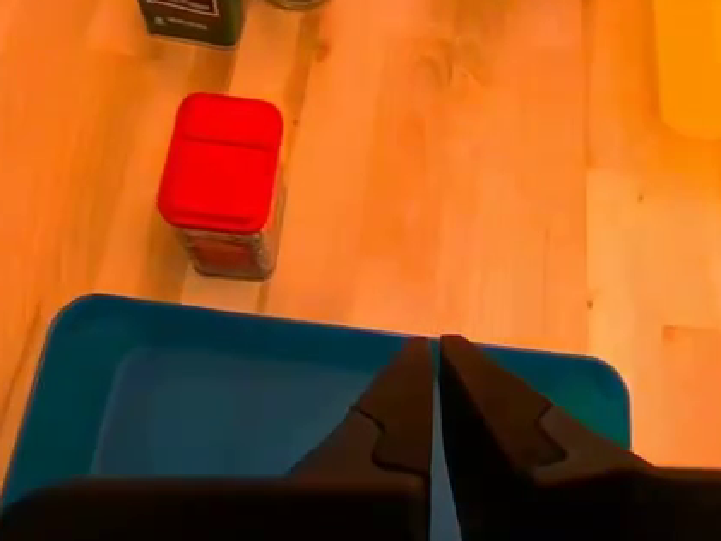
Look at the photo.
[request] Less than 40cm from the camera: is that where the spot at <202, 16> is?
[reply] yes
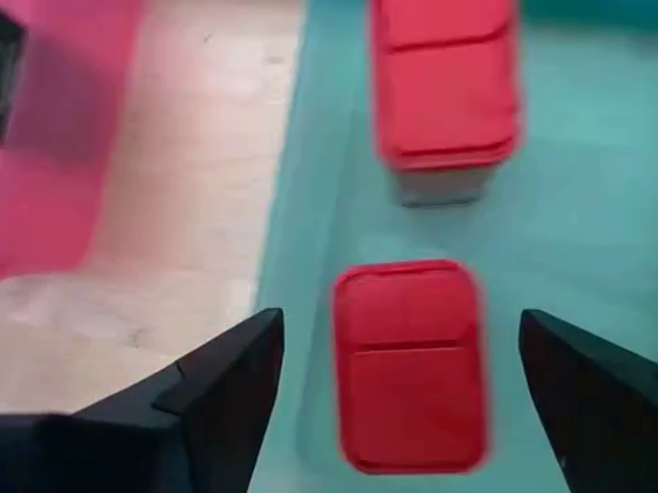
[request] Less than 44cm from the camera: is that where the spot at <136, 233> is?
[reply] yes
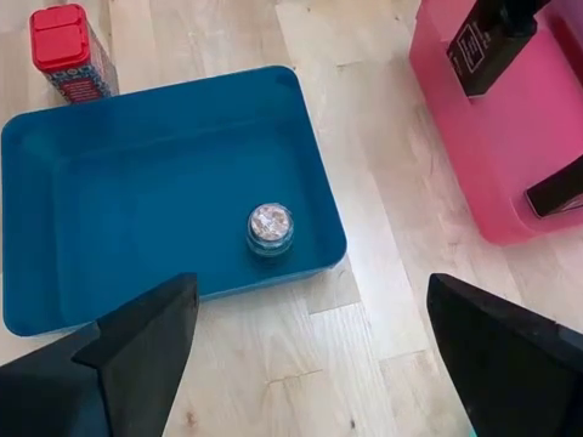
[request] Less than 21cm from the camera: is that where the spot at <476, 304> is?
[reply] yes
